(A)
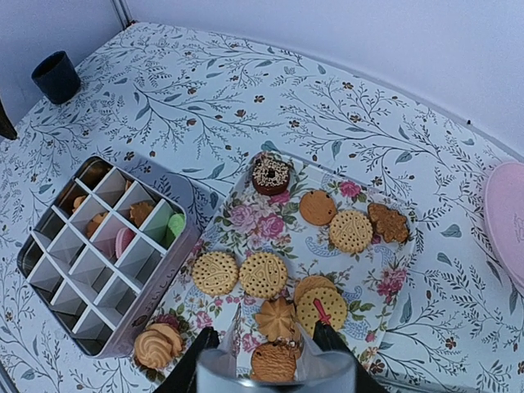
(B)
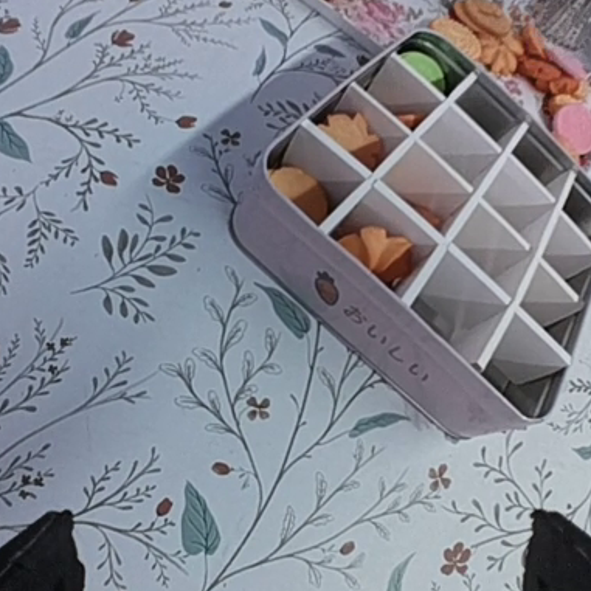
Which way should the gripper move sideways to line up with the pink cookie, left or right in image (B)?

right

